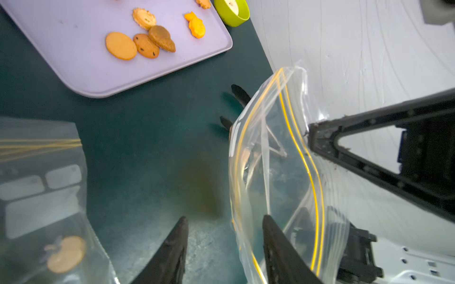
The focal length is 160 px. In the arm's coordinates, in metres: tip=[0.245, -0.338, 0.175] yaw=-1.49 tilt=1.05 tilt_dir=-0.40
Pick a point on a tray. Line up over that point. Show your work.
Tray: pixel (67, 28)
Going straight down, the gripper lands at: (147, 218)
Offset right in the image ≈ -0.142 m
Offset up in the image ≈ 0.216 m
Image right, in the arm's axes = (cos(yaw), sin(yaw)) = (cos(-1.49), sin(-1.49)) = (0.081, -0.997)
Image up, in the arm's axes = (-sin(yaw), cos(yaw)) = (0.997, 0.081)
Move = offset right · image right + offset up · image up = -0.142 · (0.081, -0.997) + 0.216 · (0.997, 0.081) = (0.204, 0.159) m
New position = tip + move = (0.245, -0.338) + (0.204, 0.159) = (0.449, -0.179) m
Distance to move = √(0.204² + 0.159²) = 0.259 m
Already lined up (within 0.02 m)? 0.259 ≥ 0.02, so no
